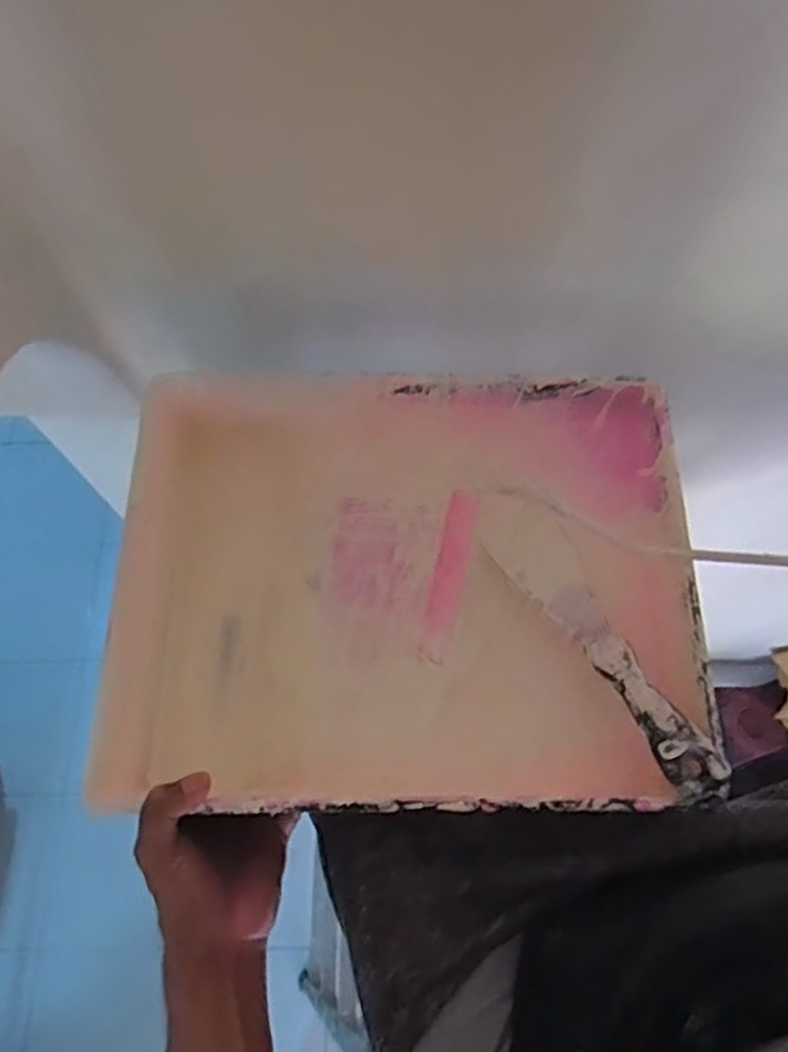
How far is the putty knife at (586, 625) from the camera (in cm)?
42.6
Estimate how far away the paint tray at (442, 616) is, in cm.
47.3
